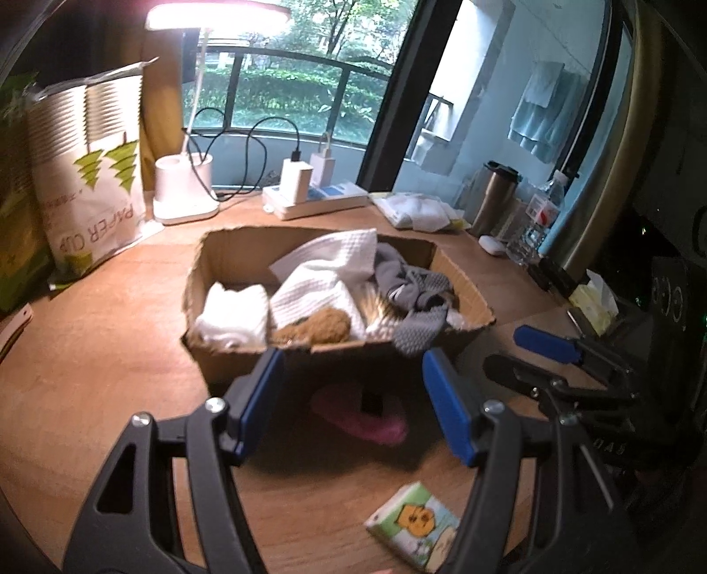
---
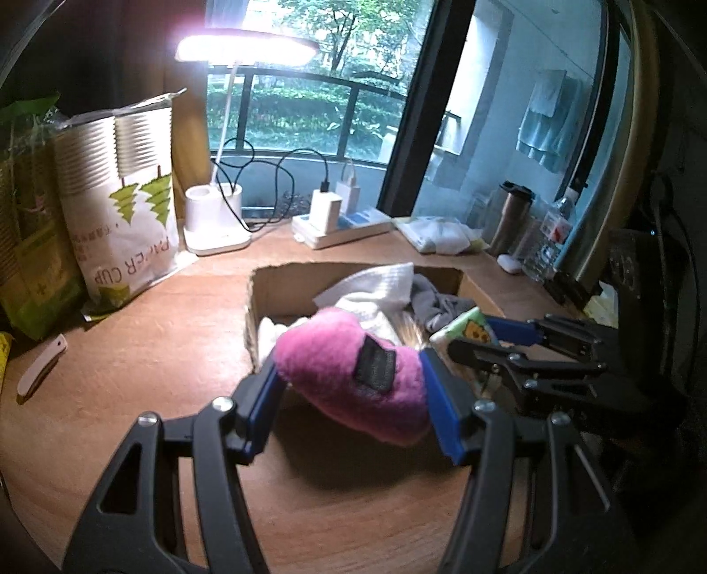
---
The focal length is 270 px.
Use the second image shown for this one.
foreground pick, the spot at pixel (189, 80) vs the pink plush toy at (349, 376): the pink plush toy at (349, 376)
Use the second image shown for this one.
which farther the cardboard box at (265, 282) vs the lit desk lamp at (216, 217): the lit desk lamp
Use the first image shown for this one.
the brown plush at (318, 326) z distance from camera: 181 millimeters
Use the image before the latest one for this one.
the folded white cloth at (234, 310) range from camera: 177 millimeters
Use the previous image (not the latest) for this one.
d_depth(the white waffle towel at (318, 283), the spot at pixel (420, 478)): 84 millimeters
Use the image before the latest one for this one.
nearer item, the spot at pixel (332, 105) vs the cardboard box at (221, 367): the cardboard box at (221, 367)
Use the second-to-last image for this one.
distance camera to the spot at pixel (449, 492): 163 millimeters
